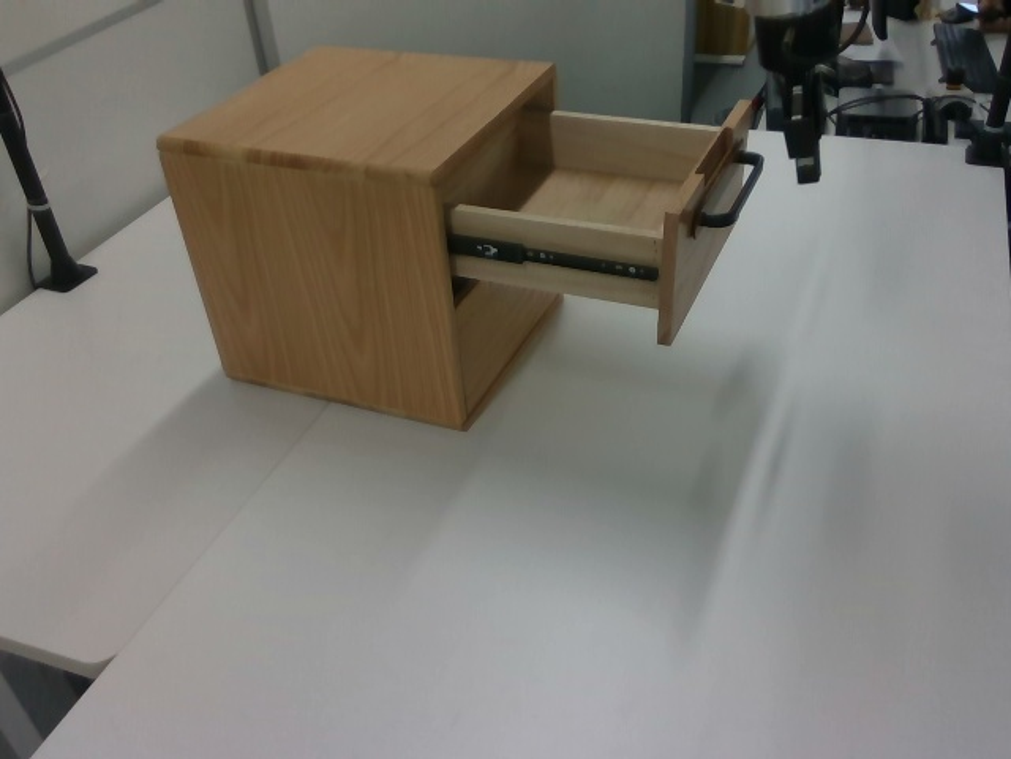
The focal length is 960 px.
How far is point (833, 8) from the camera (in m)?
0.895
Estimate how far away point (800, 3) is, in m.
0.867
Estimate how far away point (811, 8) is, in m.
0.883
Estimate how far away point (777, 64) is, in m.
0.914
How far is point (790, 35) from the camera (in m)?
0.894
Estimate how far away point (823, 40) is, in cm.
89.4
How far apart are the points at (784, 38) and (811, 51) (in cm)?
2.8
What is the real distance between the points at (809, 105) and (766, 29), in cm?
8.4
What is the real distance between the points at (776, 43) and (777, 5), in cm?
3.8
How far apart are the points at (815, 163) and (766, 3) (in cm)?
17.8
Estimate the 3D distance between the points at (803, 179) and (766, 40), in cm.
15.1
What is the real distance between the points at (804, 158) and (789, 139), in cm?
5.0
